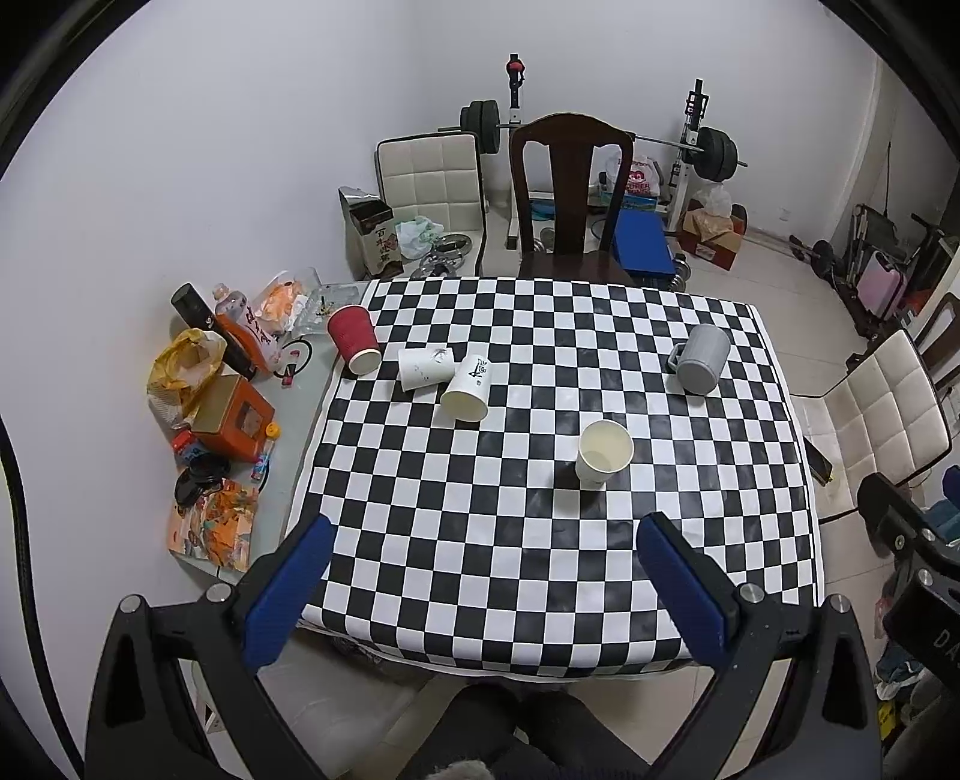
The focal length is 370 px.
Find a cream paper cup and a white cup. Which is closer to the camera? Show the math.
Cream paper cup: at (603, 461), depth ≈ 47.9 cm
White cup: at (422, 368), depth ≈ 60.2 cm
Compare the depths: 47.9 < 60.2
Closer: cream paper cup
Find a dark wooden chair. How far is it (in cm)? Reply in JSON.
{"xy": [570, 198], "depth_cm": 115.9}
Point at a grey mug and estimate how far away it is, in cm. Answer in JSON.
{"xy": [701, 359], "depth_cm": 54.3}
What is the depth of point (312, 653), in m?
0.604
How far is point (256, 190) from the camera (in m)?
0.655
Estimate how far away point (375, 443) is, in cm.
60.2
